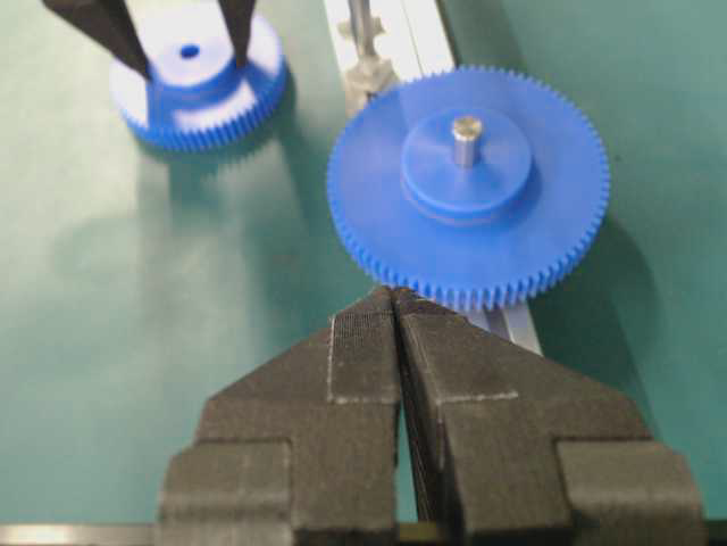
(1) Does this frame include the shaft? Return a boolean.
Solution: True
